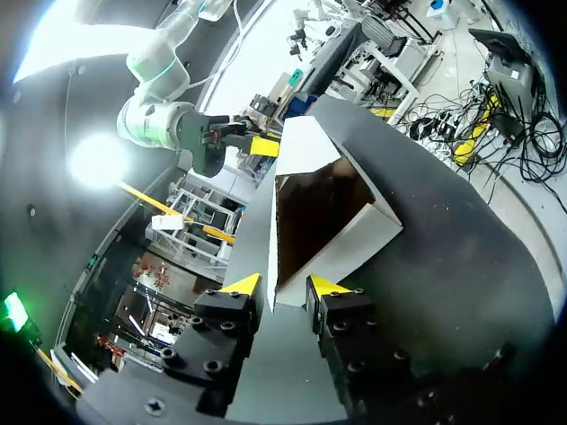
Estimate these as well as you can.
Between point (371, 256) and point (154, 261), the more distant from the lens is point (154, 261).
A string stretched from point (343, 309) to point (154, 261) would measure 3.79 m.
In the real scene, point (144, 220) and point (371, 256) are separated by 4.44 m, point to point.
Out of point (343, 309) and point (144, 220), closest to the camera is point (343, 309).
